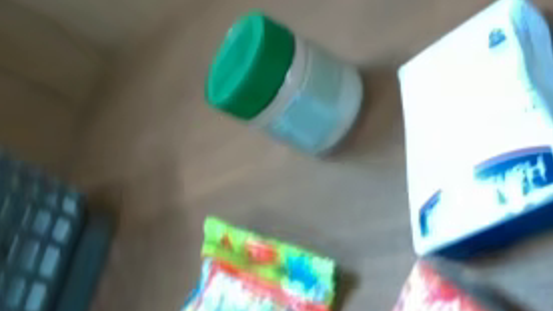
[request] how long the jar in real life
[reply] Approximately 4 inches
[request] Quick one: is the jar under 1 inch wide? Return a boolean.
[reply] False
